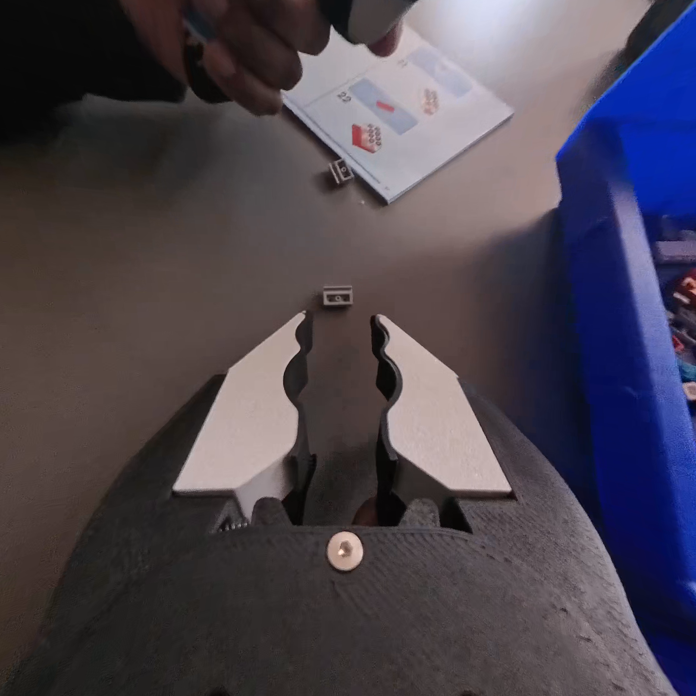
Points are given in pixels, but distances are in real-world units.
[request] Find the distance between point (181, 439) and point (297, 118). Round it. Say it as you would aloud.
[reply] Twenty-two centimetres
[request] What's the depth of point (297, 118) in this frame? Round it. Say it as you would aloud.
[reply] Twenty-one centimetres
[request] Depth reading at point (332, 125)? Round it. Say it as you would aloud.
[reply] Twenty centimetres
